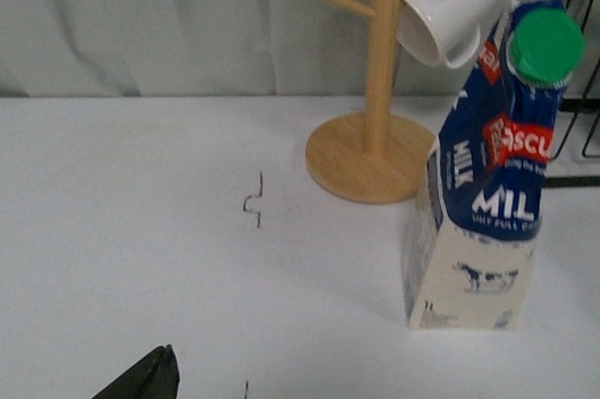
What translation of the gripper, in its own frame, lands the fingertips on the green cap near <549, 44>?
right by 3.2 in, up by 1.2 in, forward by 6.0 in
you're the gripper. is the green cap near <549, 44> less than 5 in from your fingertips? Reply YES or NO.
NO
